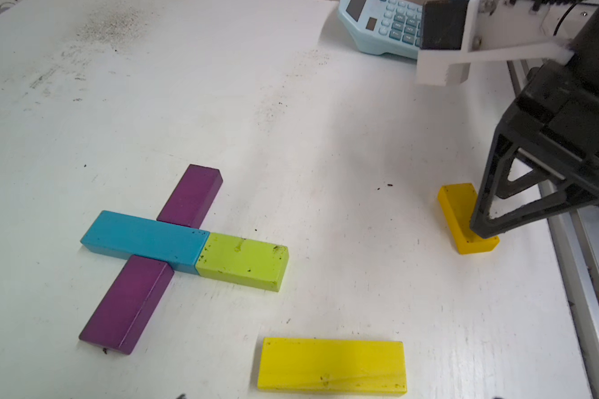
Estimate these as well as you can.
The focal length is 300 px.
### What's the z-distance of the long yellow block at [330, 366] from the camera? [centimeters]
~18.7 cm

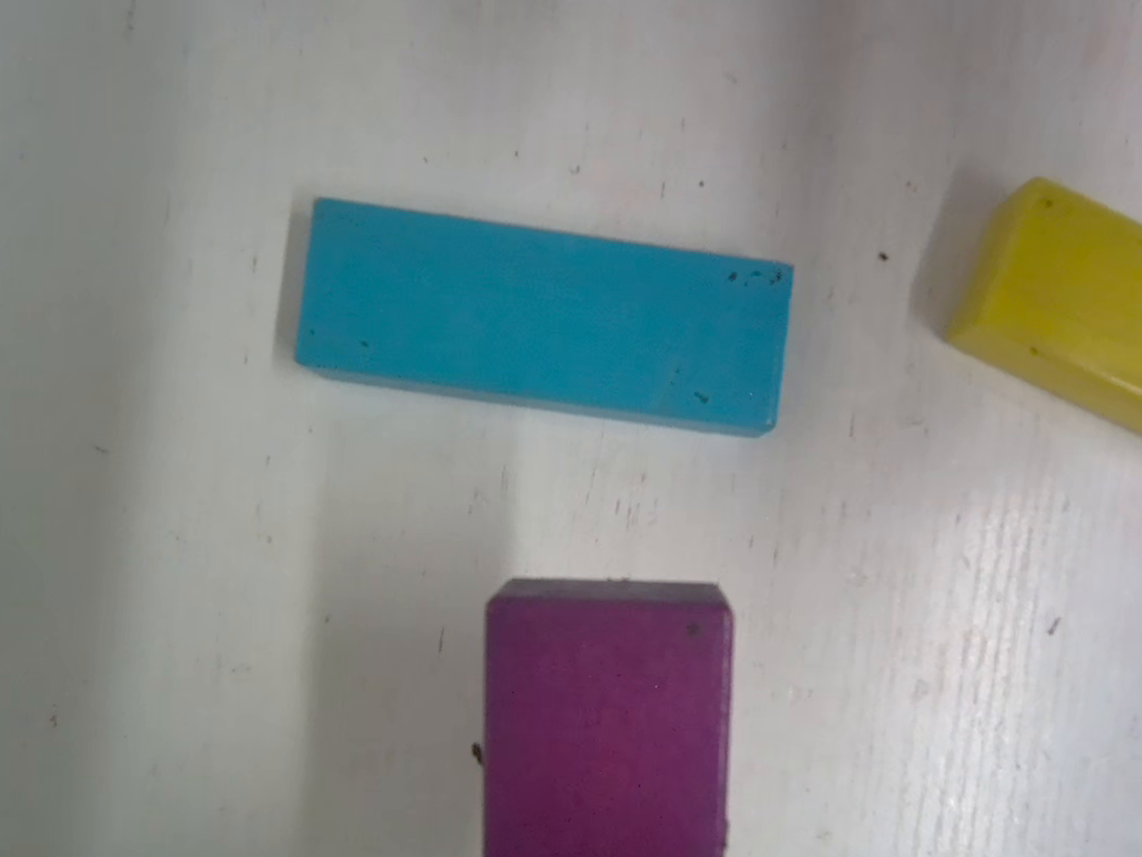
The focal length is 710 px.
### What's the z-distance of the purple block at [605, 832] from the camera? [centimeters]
~8.3 cm

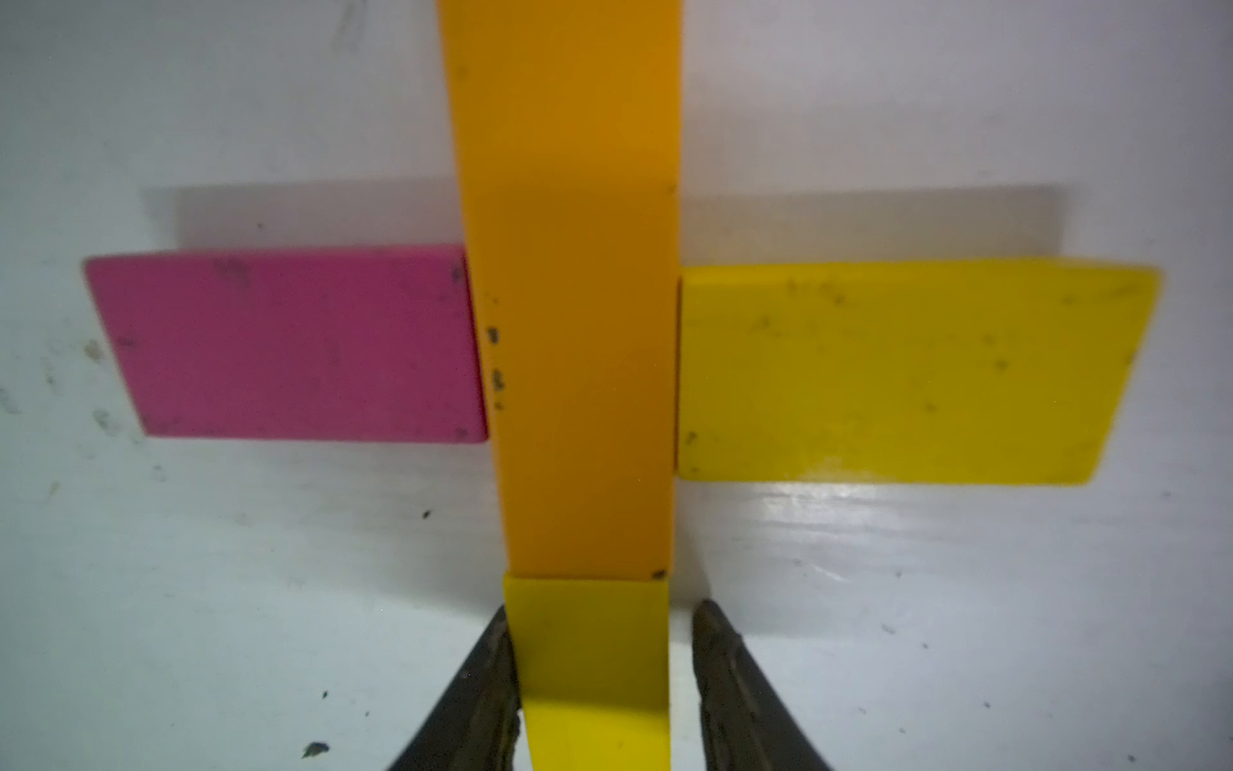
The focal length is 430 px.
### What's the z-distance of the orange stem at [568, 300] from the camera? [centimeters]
~6.1 cm

